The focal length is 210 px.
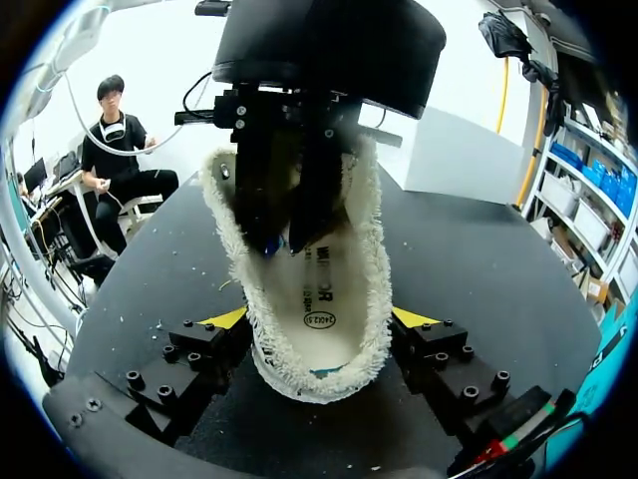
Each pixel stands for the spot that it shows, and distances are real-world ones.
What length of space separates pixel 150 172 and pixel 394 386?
4.580 feet

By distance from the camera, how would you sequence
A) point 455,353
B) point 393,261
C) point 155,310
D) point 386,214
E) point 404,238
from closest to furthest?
point 455,353
point 155,310
point 393,261
point 404,238
point 386,214

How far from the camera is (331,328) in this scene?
10.3 centimetres

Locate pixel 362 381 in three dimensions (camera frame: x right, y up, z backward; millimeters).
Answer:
(17, -59, -70)

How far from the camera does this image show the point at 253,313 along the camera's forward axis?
0.09 meters

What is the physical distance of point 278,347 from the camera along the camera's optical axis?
78 mm

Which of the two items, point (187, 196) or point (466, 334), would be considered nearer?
point (466, 334)

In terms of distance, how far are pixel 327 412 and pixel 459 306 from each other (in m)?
0.13

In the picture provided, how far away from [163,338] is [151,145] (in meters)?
1.77

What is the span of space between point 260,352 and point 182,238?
0.17 meters

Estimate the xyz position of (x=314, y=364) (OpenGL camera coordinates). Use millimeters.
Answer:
(-3, -59, -85)

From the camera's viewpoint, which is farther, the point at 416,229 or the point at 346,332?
the point at 416,229

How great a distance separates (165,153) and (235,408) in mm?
1830

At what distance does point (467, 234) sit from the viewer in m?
0.23

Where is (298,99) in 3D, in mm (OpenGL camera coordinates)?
(-11, 67, -86)

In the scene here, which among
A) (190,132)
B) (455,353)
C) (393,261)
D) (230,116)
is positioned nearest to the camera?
(455,353)

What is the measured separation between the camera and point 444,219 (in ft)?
0.82

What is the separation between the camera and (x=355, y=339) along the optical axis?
95mm

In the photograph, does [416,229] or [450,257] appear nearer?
[450,257]

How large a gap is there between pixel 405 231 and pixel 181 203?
0.29 m

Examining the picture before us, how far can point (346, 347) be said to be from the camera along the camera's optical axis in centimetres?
9.2

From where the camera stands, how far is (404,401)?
0.284 ft

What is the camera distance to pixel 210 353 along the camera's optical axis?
6.0 centimetres
